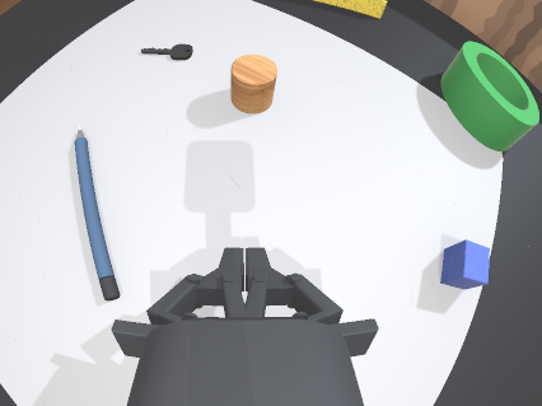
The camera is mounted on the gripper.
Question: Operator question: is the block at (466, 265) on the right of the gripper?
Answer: Yes.

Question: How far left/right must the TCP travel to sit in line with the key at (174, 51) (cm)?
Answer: 6.2 cm left.

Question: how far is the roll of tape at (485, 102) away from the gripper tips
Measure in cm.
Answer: About 24.2 cm.

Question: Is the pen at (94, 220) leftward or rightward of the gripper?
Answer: Left.

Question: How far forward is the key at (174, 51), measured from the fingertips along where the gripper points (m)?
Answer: About 0.146 m.

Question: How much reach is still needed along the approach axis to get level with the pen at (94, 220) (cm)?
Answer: About 2.1 cm.

